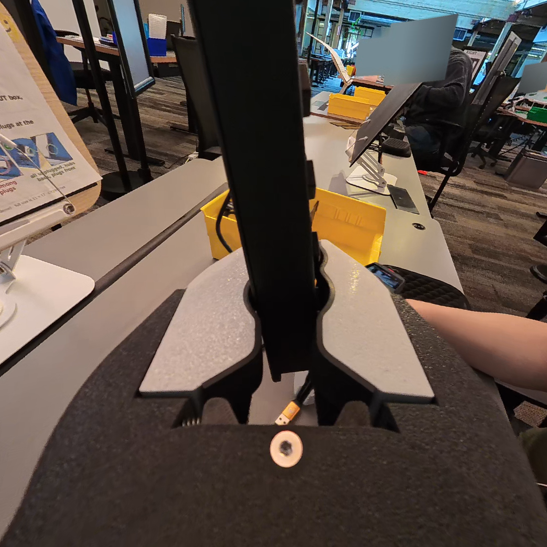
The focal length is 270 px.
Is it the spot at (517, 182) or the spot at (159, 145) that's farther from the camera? The spot at (517, 182)
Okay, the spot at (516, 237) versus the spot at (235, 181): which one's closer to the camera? The spot at (235, 181)
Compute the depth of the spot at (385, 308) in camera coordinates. 8.5 cm
